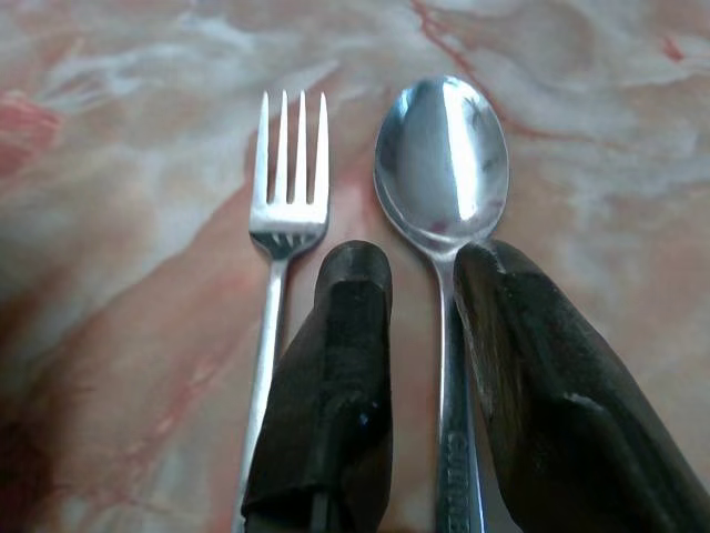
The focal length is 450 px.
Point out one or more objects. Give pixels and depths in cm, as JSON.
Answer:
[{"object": "polished spoon", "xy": [444, 168], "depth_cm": 13.9}]

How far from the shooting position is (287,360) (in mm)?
80

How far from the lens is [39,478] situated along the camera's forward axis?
9.7 centimetres

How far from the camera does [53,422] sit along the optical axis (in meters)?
0.103

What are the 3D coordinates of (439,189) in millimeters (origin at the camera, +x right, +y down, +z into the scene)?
(25, -23, 137)

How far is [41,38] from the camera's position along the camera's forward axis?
173 millimetres

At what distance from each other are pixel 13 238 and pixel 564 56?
20.0 cm

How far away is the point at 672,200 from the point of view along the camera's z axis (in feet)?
0.447

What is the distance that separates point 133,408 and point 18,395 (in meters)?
0.029

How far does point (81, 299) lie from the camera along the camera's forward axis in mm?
119

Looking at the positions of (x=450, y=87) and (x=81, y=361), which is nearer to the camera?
(x=81, y=361)

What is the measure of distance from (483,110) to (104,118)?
129 mm

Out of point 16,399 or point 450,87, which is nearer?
point 16,399

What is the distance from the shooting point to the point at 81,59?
0.547 ft

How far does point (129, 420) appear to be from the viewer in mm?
102

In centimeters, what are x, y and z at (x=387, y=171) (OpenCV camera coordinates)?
(1.0, -3.0, 14.3)

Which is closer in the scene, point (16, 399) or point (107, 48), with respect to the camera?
point (16, 399)

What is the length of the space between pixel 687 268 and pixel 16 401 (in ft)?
0.575
